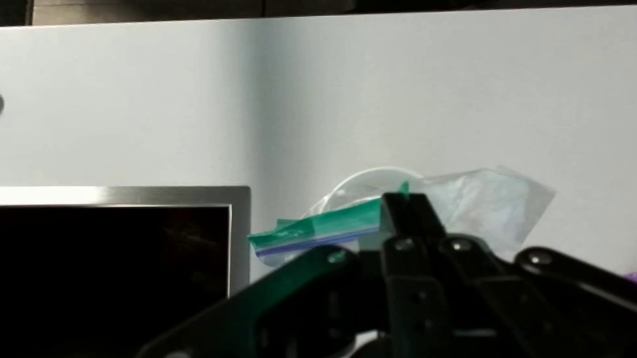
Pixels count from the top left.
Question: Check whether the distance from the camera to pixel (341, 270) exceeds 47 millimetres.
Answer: yes

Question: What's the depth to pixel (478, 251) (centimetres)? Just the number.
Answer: 12.6

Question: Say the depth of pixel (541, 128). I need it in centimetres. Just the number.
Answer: 39.8

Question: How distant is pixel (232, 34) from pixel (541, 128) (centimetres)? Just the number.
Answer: 28.0

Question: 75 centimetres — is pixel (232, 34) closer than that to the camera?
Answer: yes

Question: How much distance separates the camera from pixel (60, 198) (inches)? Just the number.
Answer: 16.9

